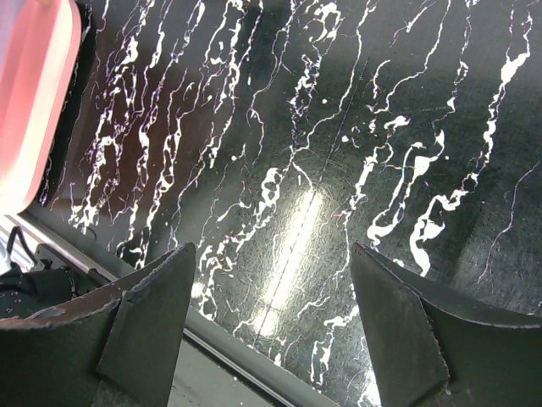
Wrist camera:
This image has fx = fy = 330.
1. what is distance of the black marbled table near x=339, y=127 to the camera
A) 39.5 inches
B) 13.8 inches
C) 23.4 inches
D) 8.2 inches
B
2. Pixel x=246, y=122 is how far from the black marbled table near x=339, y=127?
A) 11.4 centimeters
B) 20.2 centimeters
A
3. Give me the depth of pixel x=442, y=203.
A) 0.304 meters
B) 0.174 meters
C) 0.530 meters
A
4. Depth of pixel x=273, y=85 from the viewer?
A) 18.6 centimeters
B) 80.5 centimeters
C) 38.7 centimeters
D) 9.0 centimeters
C
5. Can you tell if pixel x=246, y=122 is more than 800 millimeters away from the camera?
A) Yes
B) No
B
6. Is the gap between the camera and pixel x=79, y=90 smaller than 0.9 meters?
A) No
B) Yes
B
